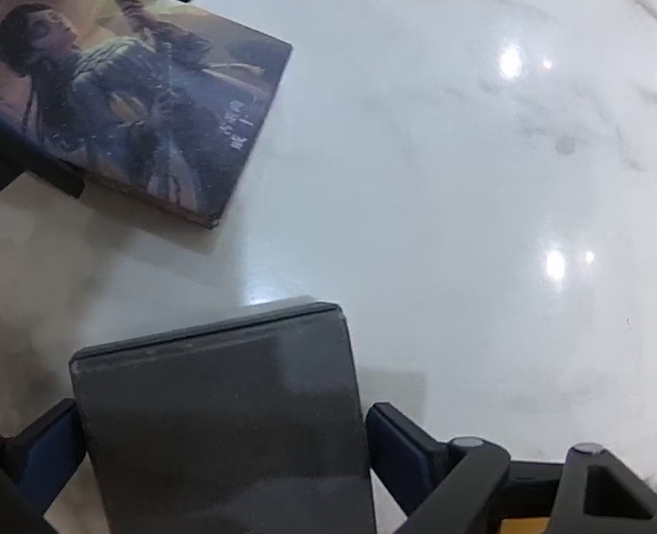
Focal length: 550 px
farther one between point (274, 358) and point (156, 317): Point (156, 317).
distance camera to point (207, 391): 11.4 centimeters.
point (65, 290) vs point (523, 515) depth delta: 6.6 centimeters.
